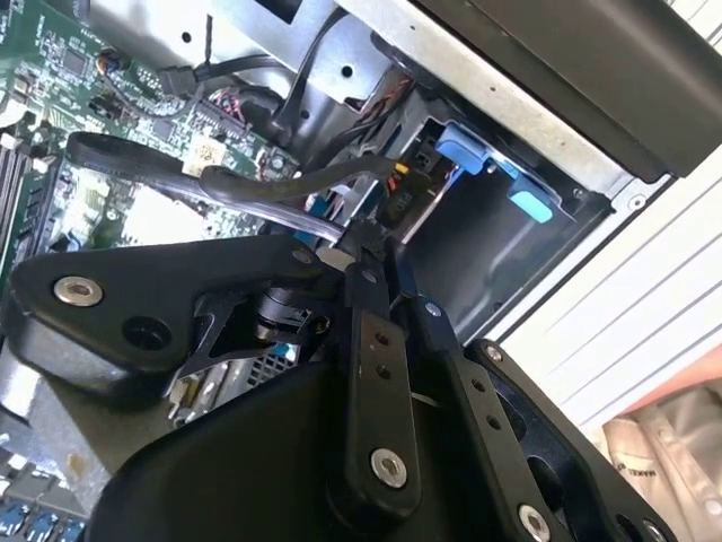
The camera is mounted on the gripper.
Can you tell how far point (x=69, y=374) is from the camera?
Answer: 6.4cm
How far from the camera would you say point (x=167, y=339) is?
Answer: 7.1cm
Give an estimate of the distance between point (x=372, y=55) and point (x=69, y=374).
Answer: 16.7cm
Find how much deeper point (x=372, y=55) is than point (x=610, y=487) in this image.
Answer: 10.1cm
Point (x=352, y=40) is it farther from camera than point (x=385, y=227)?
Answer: Yes
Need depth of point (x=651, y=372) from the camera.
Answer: 40.7cm
